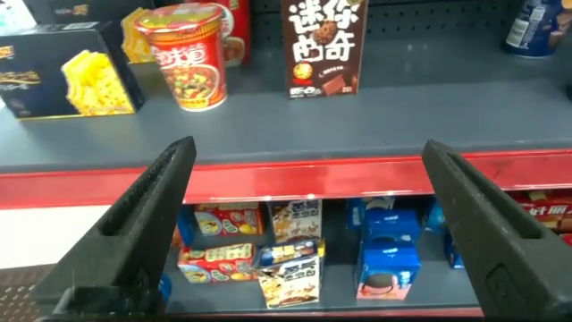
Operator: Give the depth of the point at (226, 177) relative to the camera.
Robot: approximately 11.6 inches
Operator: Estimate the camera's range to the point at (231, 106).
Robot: approximately 14.3 inches
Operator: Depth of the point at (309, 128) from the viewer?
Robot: approximately 12.8 inches
